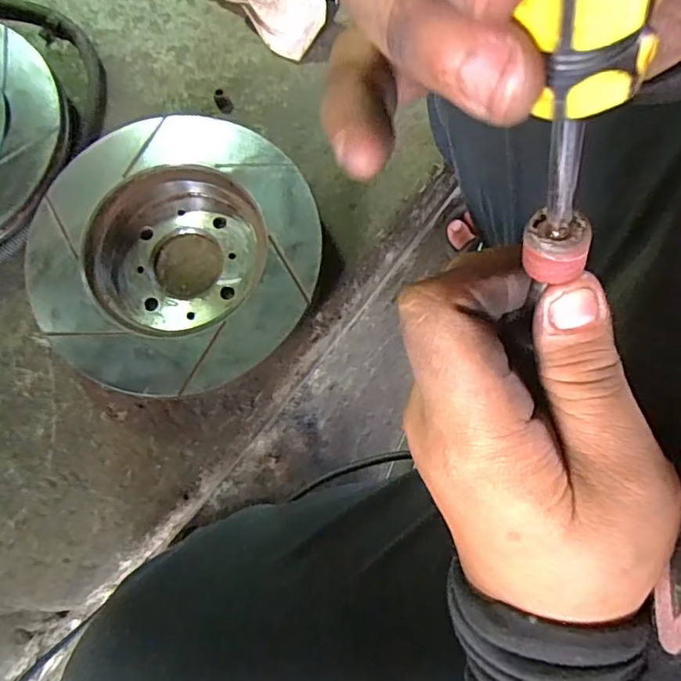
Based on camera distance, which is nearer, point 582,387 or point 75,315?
point 582,387

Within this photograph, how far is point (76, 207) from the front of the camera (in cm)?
48.1

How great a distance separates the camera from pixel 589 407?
133mm

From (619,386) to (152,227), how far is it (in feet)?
1.554

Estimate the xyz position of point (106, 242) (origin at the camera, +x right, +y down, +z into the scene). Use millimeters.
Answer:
(-212, -89, 494)

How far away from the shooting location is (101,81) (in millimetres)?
562

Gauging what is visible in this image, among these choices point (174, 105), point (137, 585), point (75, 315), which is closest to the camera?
point (137, 585)

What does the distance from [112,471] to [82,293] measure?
155 millimetres

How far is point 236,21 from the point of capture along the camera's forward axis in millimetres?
578

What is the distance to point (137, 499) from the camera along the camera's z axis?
0.462m

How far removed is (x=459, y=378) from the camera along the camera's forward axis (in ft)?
0.422

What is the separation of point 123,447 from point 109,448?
1.2cm

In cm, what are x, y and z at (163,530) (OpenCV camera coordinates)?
(-15.9, 17.1, 49.0)

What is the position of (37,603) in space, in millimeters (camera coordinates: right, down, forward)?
(-252, 219, 453)

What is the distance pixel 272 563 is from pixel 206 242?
34.5 centimetres

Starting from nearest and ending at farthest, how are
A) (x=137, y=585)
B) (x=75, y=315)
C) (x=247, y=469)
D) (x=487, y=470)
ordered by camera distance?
(x=487, y=470), (x=137, y=585), (x=75, y=315), (x=247, y=469)

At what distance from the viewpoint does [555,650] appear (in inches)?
5.88

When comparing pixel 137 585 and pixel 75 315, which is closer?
pixel 137 585

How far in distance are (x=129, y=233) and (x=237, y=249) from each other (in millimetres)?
105

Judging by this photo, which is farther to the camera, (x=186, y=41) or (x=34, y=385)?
(x=186, y=41)

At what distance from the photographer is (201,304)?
49.9 centimetres

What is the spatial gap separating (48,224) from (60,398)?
0.154 m

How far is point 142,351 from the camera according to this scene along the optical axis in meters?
0.455
